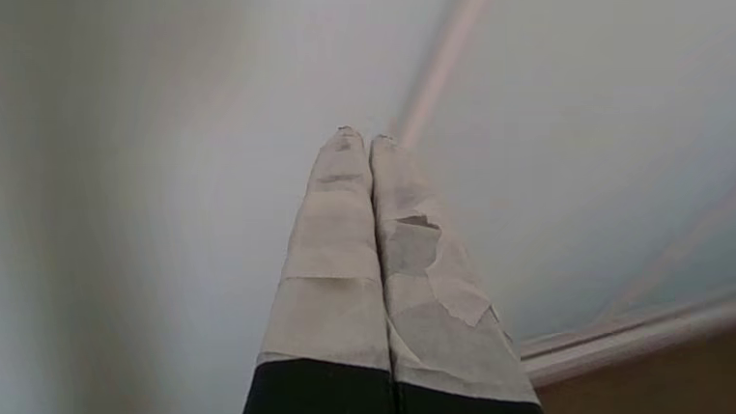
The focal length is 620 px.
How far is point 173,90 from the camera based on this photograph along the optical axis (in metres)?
0.353

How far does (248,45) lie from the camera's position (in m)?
0.353

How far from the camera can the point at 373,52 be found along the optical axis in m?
0.389

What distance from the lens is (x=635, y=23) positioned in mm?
463

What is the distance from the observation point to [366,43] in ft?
1.253

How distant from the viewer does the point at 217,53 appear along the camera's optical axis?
0.348 m

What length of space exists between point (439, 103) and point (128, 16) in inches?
8.76

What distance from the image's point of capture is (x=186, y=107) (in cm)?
36.6

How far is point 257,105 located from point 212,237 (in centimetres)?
12.0

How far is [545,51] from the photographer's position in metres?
0.449

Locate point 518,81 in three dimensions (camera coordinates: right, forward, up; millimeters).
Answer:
(107, 459, 91)

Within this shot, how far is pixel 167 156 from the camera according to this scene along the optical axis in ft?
1.262

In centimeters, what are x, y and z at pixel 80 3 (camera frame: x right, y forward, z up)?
(-14.1, 28.8, 10.0)

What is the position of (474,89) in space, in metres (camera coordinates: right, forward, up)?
(0.074, 0.449, 0.084)

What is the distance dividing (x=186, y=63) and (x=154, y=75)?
0.020 m
